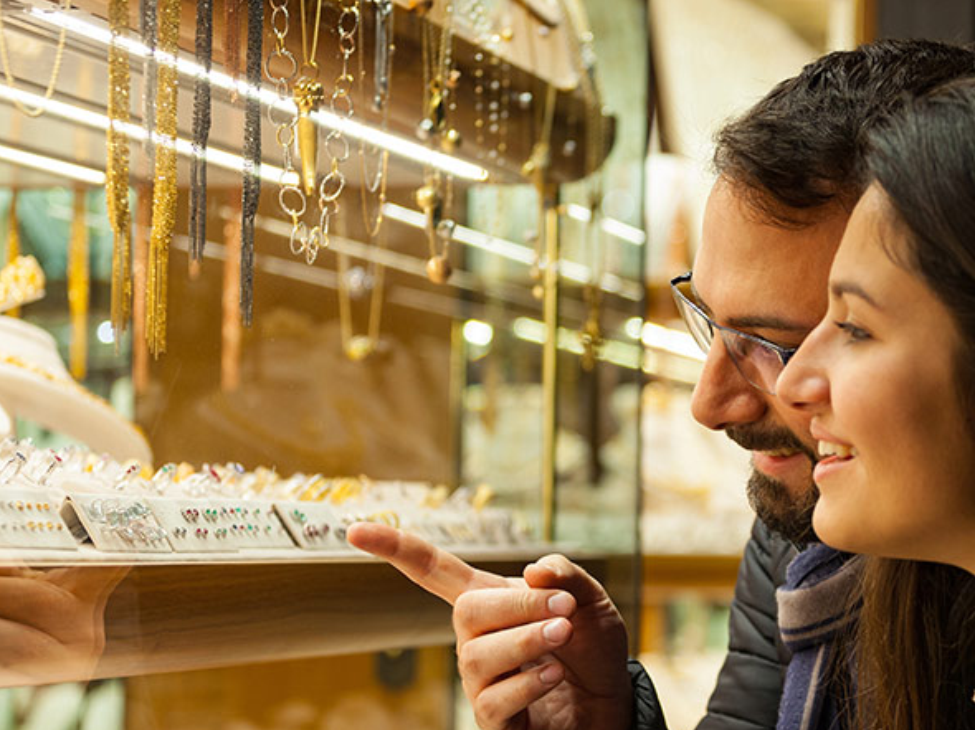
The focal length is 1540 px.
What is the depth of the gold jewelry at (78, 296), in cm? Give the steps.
Endpoints: (78, 188), (78, 380)
True size ~ 13.0 cm
Apparent size = 380 - 188 = 192 px
Distance from the camera = focal length * true size / apparent size = 1540 * 13.0 / 192 = 104.3 cm
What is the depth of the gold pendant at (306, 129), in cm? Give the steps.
Endpoints: (308, 78), (308, 195)
True size ~ 7.9 cm
Apparent size = 195 - 78 = 117 px
Distance from the camera = focal length * true size / apparent size = 1540 * 7.9 / 117 = 104.0 cm
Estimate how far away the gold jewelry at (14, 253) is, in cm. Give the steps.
Endpoints: (13, 188), (13, 316)
True size ~ 8.4 cm
Apparent size = 316 - 188 = 128 px
Distance from the camera = focal length * true size / apparent size = 1540 * 8.4 / 128 = 101.1 cm
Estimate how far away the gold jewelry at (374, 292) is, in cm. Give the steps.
Endpoints: (360, 266), (360, 361)
True size ~ 8.0 cm
Apparent size = 361 - 266 = 95 px
Distance from the camera = focal length * true size / apparent size = 1540 * 8.0 / 95 = 129.7 cm
